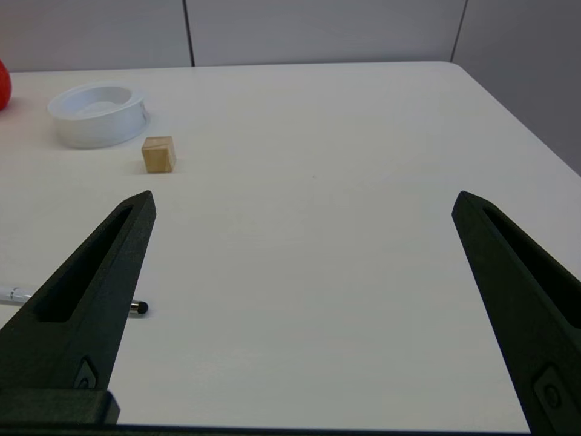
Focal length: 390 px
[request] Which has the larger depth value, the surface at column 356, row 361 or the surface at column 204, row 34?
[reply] the surface at column 204, row 34
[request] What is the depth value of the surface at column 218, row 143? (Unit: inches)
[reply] 17.6 in
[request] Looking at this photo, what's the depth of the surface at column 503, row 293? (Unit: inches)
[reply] 4.0 in
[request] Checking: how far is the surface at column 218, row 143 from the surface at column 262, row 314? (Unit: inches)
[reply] 9.4 in
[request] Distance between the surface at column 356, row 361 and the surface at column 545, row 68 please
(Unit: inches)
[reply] 24.0 in
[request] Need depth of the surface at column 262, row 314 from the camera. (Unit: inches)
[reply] 11.0 in
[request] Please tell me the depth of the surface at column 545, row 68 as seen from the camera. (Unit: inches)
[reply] 24.8 in
